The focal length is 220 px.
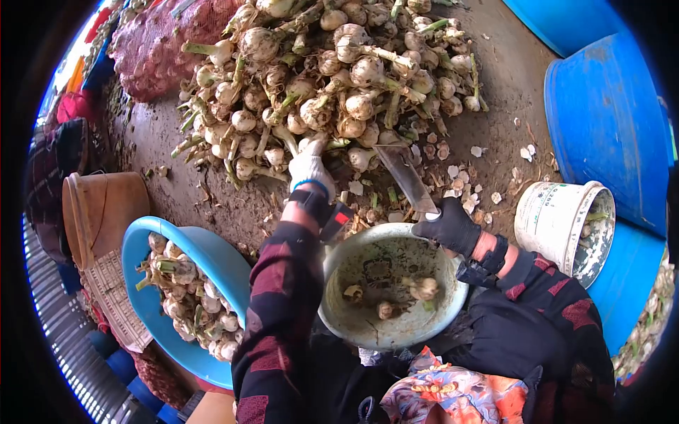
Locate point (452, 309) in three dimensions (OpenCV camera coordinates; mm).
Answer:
(229, 219, 432)

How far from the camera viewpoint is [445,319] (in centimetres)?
44.0

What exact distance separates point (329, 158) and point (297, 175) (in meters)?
0.09

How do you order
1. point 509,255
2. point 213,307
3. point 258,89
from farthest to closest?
1. point 213,307
2. point 258,89
3. point 509,255

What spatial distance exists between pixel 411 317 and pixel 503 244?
34.4cm

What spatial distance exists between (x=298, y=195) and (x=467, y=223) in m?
0.25

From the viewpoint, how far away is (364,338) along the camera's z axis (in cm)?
46.8

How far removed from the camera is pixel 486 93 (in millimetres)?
422

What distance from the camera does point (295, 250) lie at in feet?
0.90

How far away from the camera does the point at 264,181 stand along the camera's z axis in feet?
1.61

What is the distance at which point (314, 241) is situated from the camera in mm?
320

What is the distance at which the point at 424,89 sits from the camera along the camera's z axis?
0.32 m

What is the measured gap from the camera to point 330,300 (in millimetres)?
458

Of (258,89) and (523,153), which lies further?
(523,153)

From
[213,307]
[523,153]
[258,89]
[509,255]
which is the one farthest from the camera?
[523,153]

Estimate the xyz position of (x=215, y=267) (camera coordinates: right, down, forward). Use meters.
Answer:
(-0.252, 0.095, 0.325)

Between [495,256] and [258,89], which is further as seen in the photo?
[258,89]

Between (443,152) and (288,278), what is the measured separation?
16.62 inches

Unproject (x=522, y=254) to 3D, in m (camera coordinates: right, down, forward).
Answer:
(0.248, 0.058, 0.244)

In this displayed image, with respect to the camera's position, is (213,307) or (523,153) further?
(523,153)

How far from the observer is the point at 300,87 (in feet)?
1.05

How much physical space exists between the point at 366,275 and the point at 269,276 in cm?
30.2

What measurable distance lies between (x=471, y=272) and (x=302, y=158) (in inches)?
13.42
